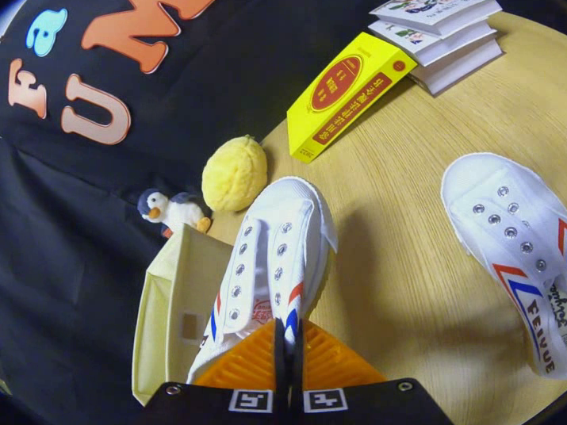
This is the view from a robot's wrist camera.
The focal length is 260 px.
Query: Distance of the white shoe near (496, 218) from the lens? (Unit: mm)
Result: roughly 148 mm
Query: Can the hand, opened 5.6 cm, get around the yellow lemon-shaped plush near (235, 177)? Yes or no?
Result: no
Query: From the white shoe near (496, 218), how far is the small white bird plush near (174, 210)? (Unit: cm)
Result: roughly 71.6 cm
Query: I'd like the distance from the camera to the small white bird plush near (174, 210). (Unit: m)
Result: roughly 0.685 m
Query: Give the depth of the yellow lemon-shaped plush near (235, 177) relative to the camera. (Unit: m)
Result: roughly 0.494 m
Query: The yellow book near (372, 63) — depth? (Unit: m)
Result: roughly 0.311 m
